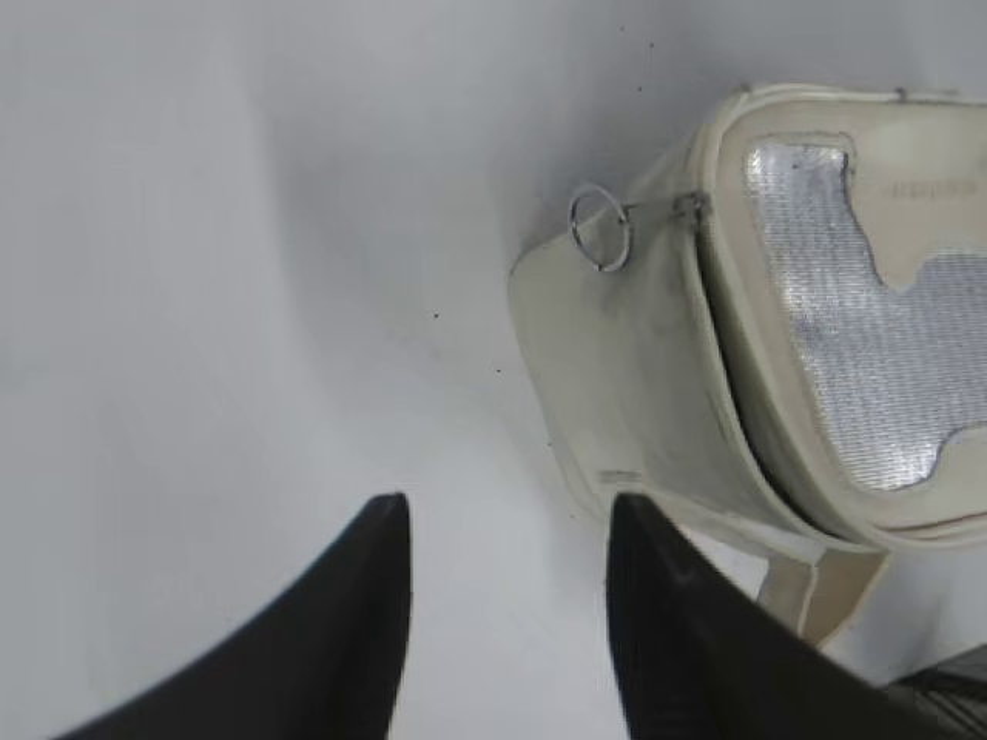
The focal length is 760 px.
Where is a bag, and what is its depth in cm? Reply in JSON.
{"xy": [756, 343], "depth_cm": 21.3}
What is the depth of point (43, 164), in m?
0.289
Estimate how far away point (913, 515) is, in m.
0.222
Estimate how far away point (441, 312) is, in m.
0.331
